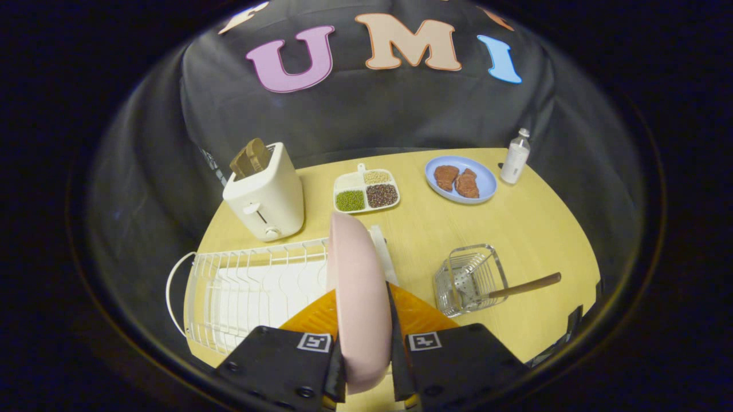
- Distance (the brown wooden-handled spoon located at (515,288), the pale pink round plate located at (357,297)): 7.3 in
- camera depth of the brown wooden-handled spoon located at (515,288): 5.8 in
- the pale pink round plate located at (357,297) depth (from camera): 3.4 in
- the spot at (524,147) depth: 13.8 in
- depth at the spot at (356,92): 20.3 in
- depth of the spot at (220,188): 25.6 in
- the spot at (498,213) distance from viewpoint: 15.4 in
